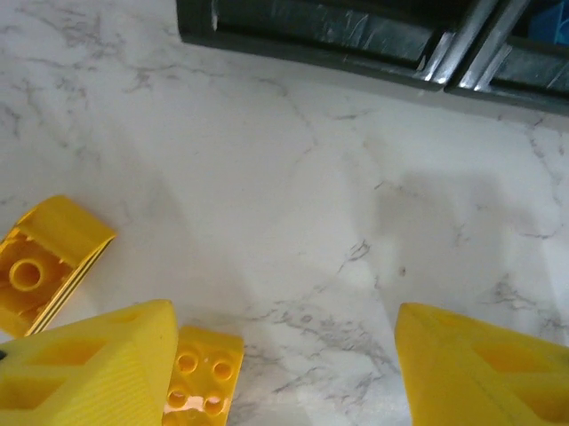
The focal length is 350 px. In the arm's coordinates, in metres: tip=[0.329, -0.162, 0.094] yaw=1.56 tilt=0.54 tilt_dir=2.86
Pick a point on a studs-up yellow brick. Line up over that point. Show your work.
Studs-up yellow brick: pixel (204, 381)
Spot straight below the gripper: (262, 270)
Gap right in the picture ~ -0.028 m
Gap up in the picture ~ -0.045 m
Picture right, in the arm's axes = (cos(yaw), sin(yaw)) = (cos(1.56), sin(1.56)) = (0.011, 1.000)
Picture up, in the arm's axes = (-sin(yaw), cos(yaw)) = (-1.000, 0.011)
Move = gap right * picture right + gap up * picture up = -0.028 * (0.011, 1.000) + (-0.045) * (-1.000, 0.011) = (0.045, -0.028) m
New position = tip + move = (0.329, -0.162) + (0.045, -0.028) = (0.374, -0.190) m
Length of the move = sqrt(0.045**2 + (-0.028)**2) = 0.053 m
Lined up before the move (within 0.02 m)? 0.053 >= 0.02, so no
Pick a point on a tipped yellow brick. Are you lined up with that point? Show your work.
Tipped yellow brick: pixel (49, 262)
Spot straight below the gripper: (262, 270)
Gap right in the picture ~ -0.092 m
Gap up in the picture ~ 0.009 m
Picture right, in the arm's axes = (cos(yaw), sin(yaw)) = (cos(1.56), sin(1.56)) = (0.011, 1.000)
Picture up, in the arm's axes = (-sin(yaw), cos(yaw)) = (-1.000, 0.011)
Move = gap right * picture right + gap up * picture up = -0.092 * (0.011, 1.000) + 0.009 * (-1.000, 0.011) = (-0.010, -0.092) m
New position = tip + move = (0.329, -0.162) + (-0.010, -0.092) = (0.319, -0.254) m
Length of the move = sqrt((-0.010)**2 + (-0.092)**2) = 0.093 m
Lined up (within 0.02 m)? 0.093 >= 0.02, so no
